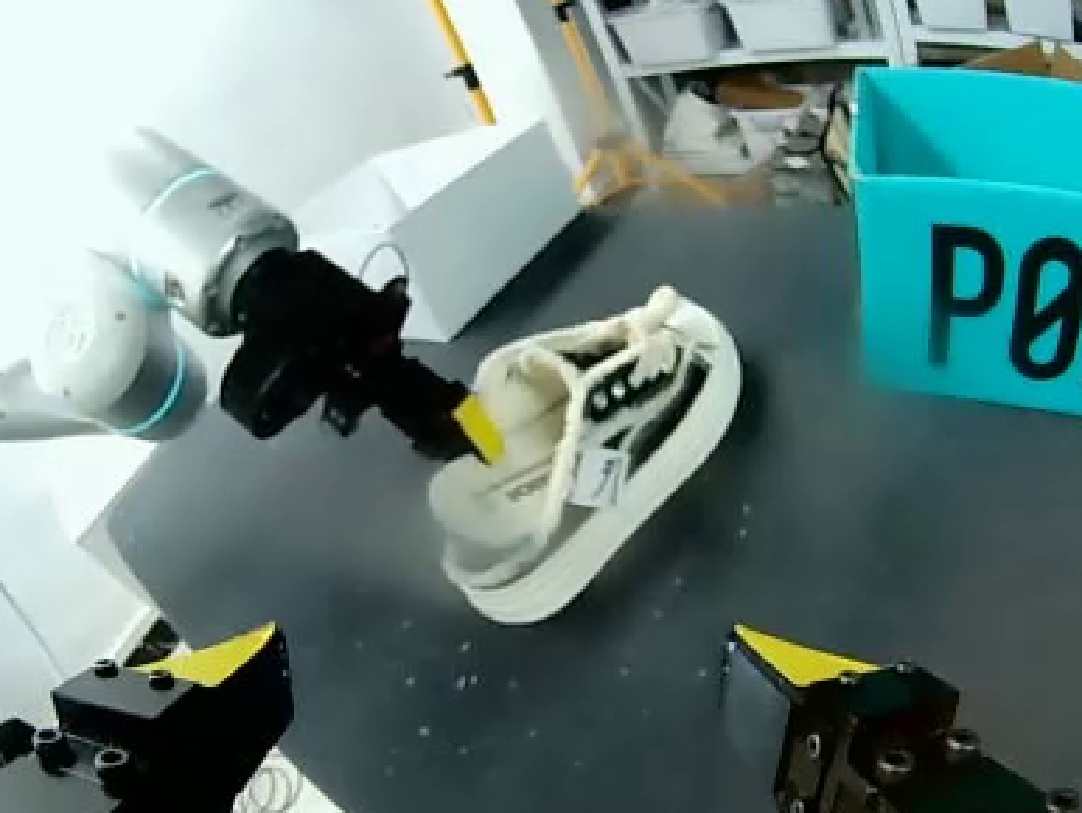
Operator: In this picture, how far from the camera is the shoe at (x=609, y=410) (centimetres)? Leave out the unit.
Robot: 32.6
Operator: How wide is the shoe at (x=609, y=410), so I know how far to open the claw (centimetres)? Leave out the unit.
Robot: 13.8
